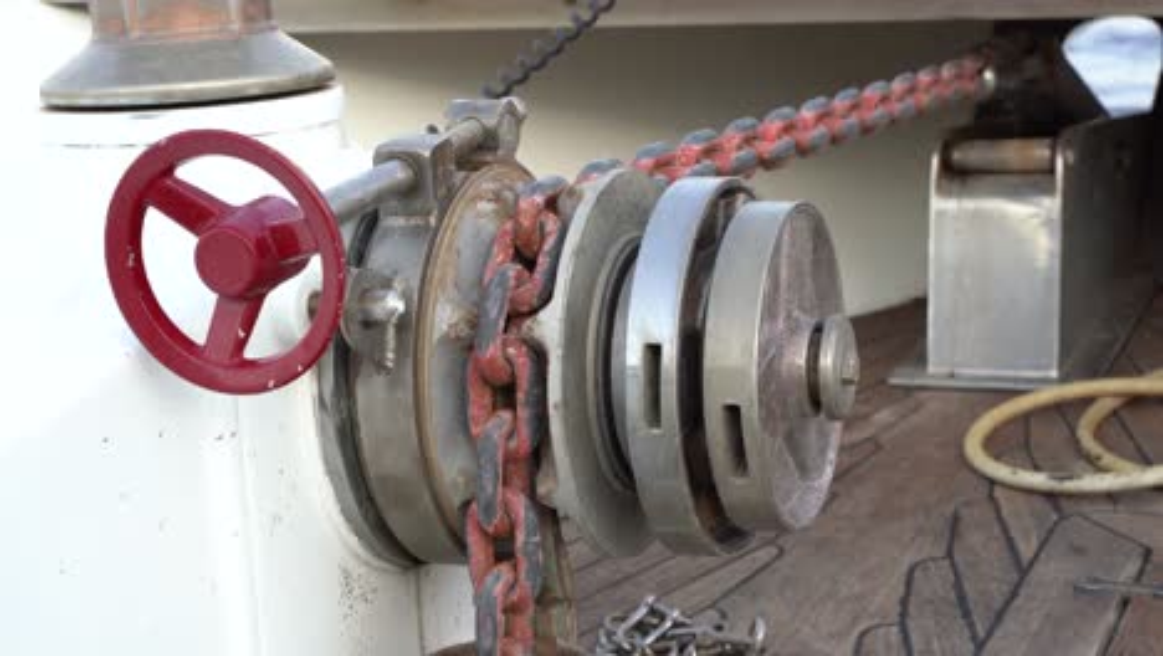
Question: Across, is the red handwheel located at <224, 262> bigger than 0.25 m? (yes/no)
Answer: No.

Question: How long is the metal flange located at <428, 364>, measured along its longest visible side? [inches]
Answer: About 11.6 in.

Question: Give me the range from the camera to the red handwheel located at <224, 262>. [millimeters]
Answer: 1695 mm or so.

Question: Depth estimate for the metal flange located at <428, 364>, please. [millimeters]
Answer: It's roughly 1835 mm from the lens.

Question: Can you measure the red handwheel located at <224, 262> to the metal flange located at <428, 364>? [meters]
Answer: Just about 0.210 m.

